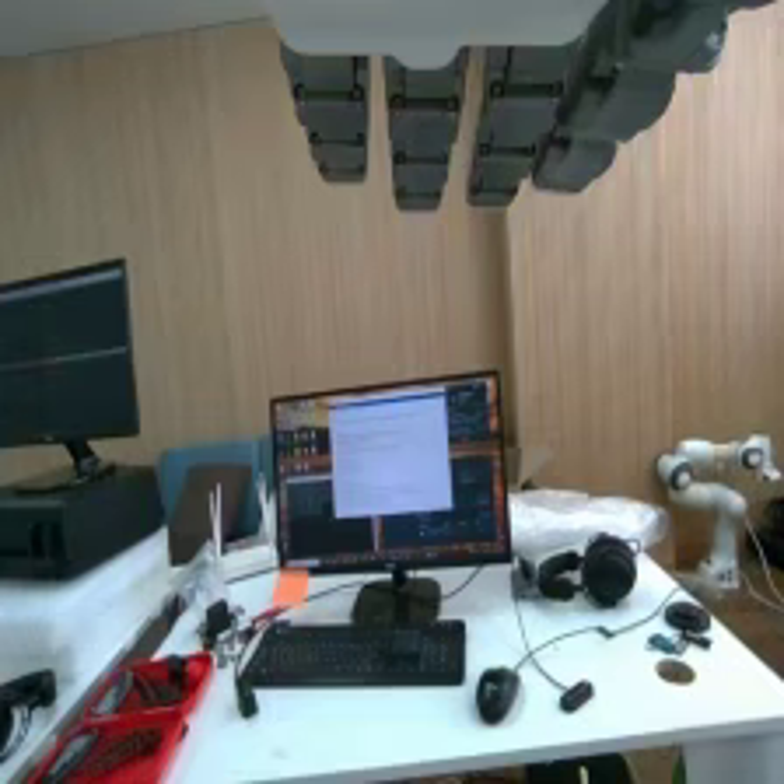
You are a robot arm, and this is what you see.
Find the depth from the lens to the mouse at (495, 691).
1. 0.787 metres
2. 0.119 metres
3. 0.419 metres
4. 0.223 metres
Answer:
1
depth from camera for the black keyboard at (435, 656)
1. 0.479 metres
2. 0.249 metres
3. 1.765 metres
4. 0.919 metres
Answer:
4
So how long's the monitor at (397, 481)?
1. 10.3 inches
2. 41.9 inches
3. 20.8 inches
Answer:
3
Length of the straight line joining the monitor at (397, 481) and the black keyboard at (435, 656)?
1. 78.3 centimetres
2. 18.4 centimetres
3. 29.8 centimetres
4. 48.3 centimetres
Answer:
3
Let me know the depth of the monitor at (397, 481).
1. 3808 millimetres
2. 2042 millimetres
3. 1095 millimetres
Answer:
3
